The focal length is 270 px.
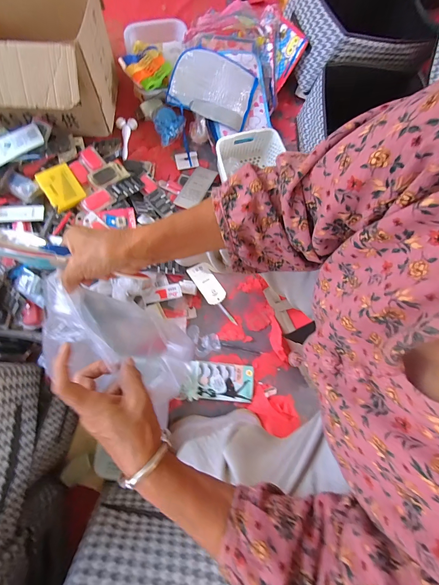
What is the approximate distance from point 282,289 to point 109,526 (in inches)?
19.67

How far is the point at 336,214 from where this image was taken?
24.2 cm

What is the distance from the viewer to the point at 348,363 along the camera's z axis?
285 mm

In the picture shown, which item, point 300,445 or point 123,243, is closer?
point 123,243

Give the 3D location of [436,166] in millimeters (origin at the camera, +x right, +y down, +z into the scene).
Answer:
(122, -76, 164)

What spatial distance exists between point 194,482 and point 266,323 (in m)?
0.561

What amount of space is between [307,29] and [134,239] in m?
0.944

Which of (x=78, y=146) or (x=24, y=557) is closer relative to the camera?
(x=24, y=557)

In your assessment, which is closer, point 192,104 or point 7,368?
point 7,368

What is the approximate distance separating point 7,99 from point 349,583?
3.085 ft

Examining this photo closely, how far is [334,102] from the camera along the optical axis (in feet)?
2.556

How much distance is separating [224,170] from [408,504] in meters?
0.769

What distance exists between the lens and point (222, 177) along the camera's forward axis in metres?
0.807

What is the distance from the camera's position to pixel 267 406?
77.2cm

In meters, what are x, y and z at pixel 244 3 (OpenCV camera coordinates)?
(0.083, -1.031, 0.849)

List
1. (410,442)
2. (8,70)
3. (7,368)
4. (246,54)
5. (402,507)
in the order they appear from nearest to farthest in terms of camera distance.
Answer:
(410,442), (402,507), (7,368), (8,70), (246,54)

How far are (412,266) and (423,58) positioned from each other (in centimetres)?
103.8

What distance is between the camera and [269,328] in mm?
811

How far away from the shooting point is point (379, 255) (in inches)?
9.20

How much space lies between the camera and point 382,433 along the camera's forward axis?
219 millimetres

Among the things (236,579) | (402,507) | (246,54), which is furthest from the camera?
(246,54)

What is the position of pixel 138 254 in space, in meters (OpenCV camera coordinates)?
(-0.088, -0.044, 0.272)

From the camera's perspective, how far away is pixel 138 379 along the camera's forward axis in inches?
11.60
